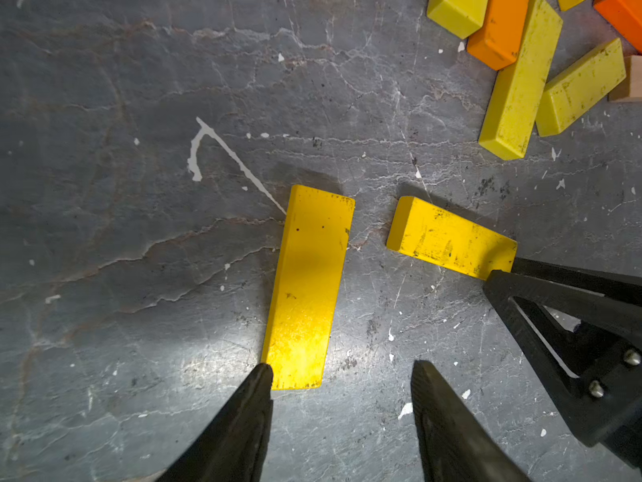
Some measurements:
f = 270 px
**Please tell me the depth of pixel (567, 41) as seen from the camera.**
18.0 centimeters

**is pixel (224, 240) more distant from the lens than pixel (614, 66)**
no

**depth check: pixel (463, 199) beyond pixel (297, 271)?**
yes

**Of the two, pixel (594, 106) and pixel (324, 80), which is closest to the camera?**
pixel (324, 80)

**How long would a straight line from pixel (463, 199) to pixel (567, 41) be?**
14.6 centimeters

